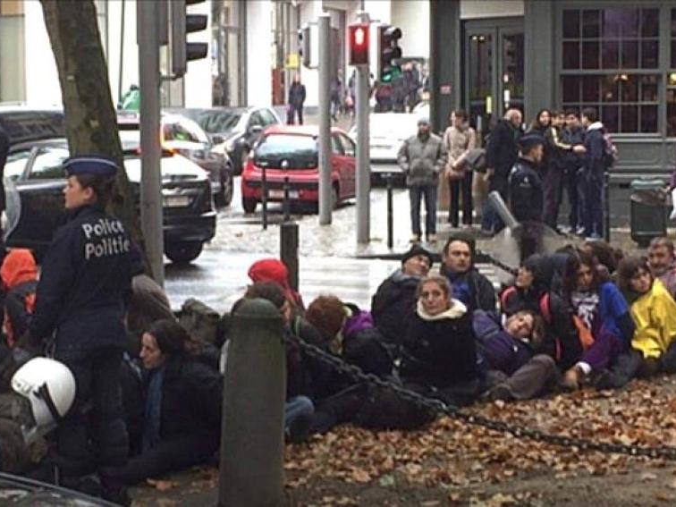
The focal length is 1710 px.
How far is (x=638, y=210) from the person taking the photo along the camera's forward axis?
23.3 meters

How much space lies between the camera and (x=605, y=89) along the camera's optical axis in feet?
85.0

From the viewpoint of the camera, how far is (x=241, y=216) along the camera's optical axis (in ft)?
97.4

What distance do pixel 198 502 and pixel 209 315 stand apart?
1987 millimetres

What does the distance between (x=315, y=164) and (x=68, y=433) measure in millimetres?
21543

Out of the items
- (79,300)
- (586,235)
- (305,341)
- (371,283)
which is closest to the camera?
(79,300)

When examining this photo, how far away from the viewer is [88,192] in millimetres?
8325

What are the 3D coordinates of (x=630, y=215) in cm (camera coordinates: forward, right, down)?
(2412, 411, -53)

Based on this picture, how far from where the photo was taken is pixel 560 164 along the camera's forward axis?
2432 centimetres

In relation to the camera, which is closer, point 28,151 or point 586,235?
point 28,151

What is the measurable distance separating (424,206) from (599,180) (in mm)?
3338

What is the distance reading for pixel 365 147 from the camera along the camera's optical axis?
25048mm

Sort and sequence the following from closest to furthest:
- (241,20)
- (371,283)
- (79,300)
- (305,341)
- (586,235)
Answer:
(79,300) → (305,341) → (371,283) → (586,235) → (241,20)

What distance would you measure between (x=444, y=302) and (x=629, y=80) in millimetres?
16035

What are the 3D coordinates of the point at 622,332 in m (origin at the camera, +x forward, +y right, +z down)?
(11.98, 1.99, 0.55)

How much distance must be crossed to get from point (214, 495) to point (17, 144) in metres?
12.7

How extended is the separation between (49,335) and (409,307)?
12.3 feet

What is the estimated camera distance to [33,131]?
21.6m

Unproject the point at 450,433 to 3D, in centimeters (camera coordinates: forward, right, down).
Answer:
(1039, 68, 109)

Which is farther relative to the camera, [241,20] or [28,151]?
[241,20]

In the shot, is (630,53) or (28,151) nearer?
(28,151)

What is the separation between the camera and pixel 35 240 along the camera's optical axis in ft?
64.6

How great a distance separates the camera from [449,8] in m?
27.6
